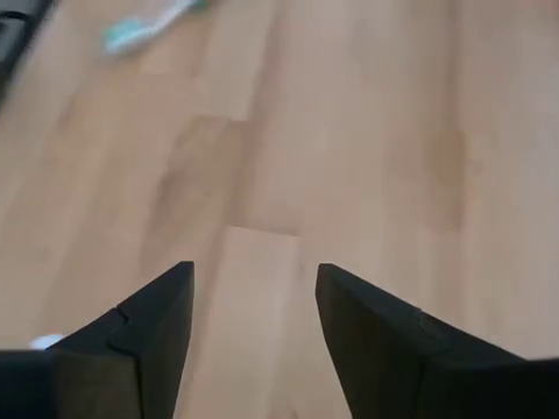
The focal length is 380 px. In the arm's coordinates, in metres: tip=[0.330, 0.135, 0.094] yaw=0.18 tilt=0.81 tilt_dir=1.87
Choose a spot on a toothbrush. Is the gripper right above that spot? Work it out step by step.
Toothbrush: at (149, 27)
Going straight down, the gripper lands at: (270, 330)
Gap right in the picture ≈ -0.086 m
Gap up in the picture ≈ 0.231 m
Picture right, in the arm's axes = (cos(yaw), sin(yaw)) = (cos(0.18), sin(0.18)) = (0.984, 0.179)
Picture up, in the arm's axes = (-sin(yaw), cos(yaw)) = (-0.179, 0.984)
Move = gap right * picture right + gap up * picture up = -0.086 * (0.984, 0.179) + 0.231 * (-0.179, 0.984) = (-0.126, 0.212) m
Goal = tip + move = (0.330, 0.135) + (-0.126, 0.212) = (0.204, 0.347) m
Length of the move = sqrt((-0.126)^2 + 0.212^2) = 0.247 m
Lined up (within 0.02 m)? 0.247 >= 0.02, so no
